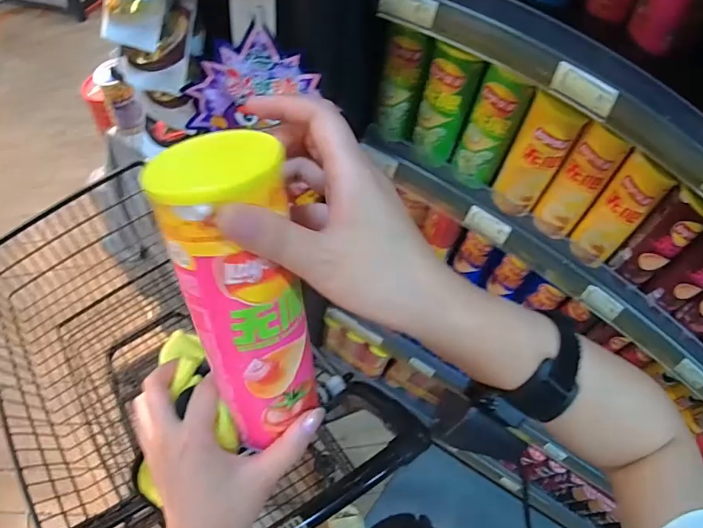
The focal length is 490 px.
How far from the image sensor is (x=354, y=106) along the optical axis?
0.658 m

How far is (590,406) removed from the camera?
266 millimetres

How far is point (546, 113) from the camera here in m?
0.536

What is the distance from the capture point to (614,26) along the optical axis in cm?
49.2

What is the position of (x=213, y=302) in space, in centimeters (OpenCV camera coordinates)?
(-7.0, 1.9, 24.1)

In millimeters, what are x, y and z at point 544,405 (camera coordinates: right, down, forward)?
(115, 78, 264)

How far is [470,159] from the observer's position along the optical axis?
0.665 meters

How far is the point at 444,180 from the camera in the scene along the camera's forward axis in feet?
2.286

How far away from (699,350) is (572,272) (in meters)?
0.246

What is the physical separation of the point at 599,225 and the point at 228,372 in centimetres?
53.9

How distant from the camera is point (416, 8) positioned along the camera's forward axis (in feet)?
1.616

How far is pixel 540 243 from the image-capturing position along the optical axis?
684 mm

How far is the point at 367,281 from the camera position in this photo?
0.746ft

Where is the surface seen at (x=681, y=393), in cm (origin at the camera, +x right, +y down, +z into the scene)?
(59.0, 20.0, 69.5)
